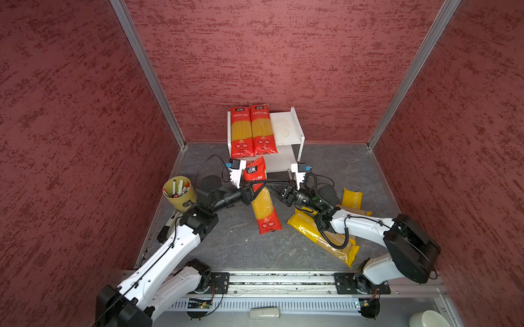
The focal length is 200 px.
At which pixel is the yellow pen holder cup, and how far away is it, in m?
(174, 187), 0.897 m
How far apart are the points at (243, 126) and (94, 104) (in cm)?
48.8
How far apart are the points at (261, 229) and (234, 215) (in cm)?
25.6
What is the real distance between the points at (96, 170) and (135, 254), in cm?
42.2
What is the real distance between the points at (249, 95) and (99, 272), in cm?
91.3
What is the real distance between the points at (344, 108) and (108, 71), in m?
1.037
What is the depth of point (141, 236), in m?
0.878
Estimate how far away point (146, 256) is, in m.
0.833
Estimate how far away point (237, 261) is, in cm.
80.8
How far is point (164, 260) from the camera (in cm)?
45.6
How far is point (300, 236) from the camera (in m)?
0.877
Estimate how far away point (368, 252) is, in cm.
83.8
